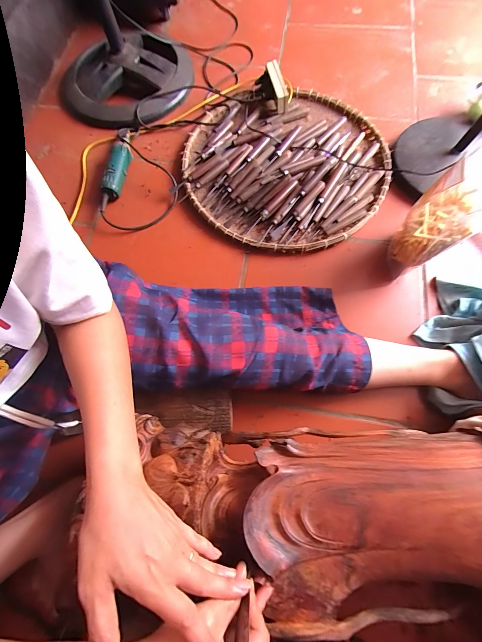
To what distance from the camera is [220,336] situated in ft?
1.434

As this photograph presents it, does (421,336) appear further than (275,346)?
Yes

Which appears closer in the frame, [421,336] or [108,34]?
[421,336]

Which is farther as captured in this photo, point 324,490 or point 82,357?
point 324,490

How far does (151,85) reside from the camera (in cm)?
78.7

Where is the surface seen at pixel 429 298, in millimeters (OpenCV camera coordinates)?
(420, -49, 601)

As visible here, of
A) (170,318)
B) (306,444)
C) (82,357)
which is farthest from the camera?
(170,318)

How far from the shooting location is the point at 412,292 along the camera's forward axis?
0.606m

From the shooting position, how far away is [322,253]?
63.9 centimetres

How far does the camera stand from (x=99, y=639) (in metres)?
0.198

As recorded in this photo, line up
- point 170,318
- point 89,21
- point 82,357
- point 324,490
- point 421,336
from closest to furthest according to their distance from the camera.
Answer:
point 82,357 < point 324,490 < point 170,318 < point 421,336 < point 89,21

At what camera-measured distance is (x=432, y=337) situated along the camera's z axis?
0.562 metres

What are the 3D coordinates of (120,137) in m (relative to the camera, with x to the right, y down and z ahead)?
(-0.341, -0.520, 0.764)

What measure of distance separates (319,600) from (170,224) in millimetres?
716

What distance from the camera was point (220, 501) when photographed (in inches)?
13.64

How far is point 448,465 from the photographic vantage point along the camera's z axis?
0.333 metres

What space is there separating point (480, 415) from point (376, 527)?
0.914 feet

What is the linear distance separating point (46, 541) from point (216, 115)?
1.042 metres

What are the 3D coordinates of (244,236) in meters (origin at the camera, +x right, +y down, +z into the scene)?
(0.008, -0.201, 0.644)

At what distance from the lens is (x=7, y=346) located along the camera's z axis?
246mm

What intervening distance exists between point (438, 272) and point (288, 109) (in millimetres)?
614

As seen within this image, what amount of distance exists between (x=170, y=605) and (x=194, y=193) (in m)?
0.746

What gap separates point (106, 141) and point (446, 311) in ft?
3.256
